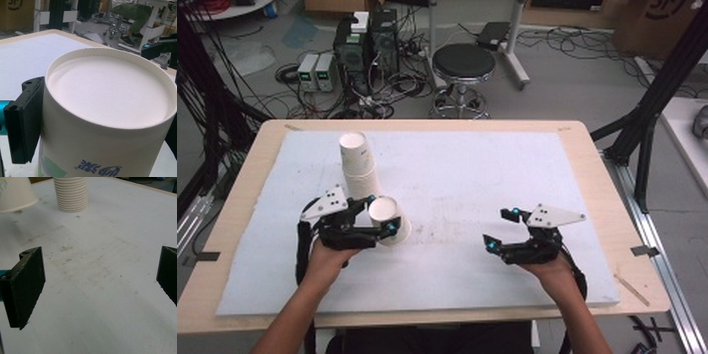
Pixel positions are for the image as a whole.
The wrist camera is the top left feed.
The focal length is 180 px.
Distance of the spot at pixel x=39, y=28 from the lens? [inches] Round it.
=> 90 inches
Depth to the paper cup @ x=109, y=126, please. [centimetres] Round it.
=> 6 centimetres
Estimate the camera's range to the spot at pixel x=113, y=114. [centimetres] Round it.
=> 7 centimetres
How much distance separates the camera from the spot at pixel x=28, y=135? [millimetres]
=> 79 millimetres
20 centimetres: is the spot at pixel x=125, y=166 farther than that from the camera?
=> No
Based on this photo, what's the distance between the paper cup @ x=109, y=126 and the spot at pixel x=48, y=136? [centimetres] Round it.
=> 3 centimetres
